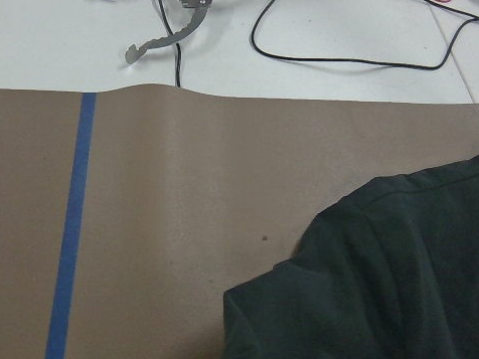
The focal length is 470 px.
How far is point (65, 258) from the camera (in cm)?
27.7
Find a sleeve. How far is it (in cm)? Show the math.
Pixel: (313, 328)
Opposite edges: (223, 299), (397, 299)
Size in the image = 397 - 223 = 174 px
Physical size ≈ 10.2 cm
Depth = focal length × physical size / size in the image = 470 × 10.2 / 174 = 27.6 cm
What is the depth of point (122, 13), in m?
0.550
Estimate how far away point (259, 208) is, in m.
0.310
